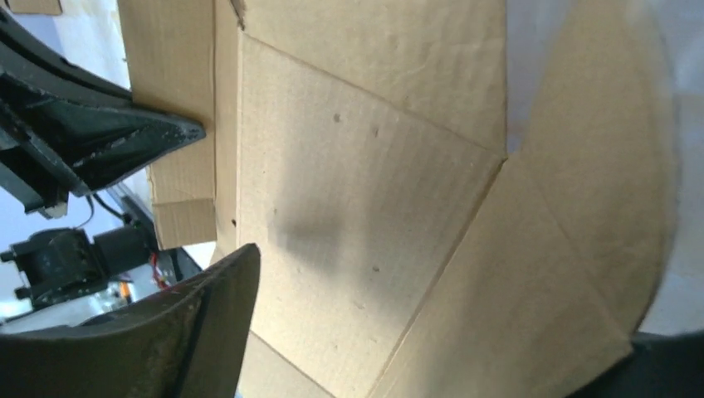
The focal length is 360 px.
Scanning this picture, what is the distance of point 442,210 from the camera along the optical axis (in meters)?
0.14

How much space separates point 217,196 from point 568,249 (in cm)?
25.0

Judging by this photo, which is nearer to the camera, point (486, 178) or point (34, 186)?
point (486, 178)

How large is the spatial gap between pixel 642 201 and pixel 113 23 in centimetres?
43.7

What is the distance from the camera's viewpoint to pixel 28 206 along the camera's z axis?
19.8 centimetres

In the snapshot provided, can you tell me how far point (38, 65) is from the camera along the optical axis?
18.9 cm

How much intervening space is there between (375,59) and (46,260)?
0.48 m

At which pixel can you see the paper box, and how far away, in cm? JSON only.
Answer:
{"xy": [357, 191], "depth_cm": 16.9}

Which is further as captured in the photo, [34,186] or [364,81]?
[34,186]

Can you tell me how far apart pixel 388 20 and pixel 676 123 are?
0.09m

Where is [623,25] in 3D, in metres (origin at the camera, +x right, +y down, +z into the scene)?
(0.065, -0.042, 0.085)

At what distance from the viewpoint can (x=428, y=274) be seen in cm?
15.3

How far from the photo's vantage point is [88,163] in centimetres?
21.6

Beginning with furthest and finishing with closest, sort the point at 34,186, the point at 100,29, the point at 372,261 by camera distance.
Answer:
1. the point at 100,29
2. the point at 34,186
3. the point at 372,261

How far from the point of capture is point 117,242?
1.580ft

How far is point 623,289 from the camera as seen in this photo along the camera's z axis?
101 millimetres

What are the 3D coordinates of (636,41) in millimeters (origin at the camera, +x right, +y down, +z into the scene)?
(68, -38, 84)

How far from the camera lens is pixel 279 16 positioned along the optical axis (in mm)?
170
